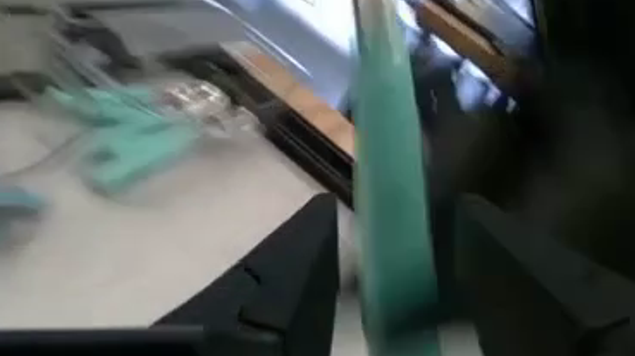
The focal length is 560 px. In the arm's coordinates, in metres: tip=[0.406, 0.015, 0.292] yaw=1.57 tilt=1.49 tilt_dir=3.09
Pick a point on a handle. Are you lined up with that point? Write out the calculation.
Handle: pixel (382, 152)
Where the gripper would land if lowered vertically: (397, 219)
Gap right in the image: about -0.010 m
Gap up in the image: about 0.004 m
Image right, in the arm's axes = (cos(yaw), sin(yaw)) = (cos(1.57), sin(1.57)) = (0.001, 1.000)
Image up, in the arm's axes = (-sin(yaw), cos(yaw)) = (-1.000, 0.001)
Move = gap right * image right + gap up * image up = -0.010 * (0.001, 1.000) + 0.004 * (-1.000, 0.001) = (-0.004, -0.010) m
Target = tip + move = (0.406, 0.015) + (-0.004, -0.010) = (0.402, 0.005) m
Distance to move = sqrt((-0.004)^2 + (-0.010)^2) = 0.011 m
Lined up (within 0.02 m)? 0.011 < 0.02, so yes
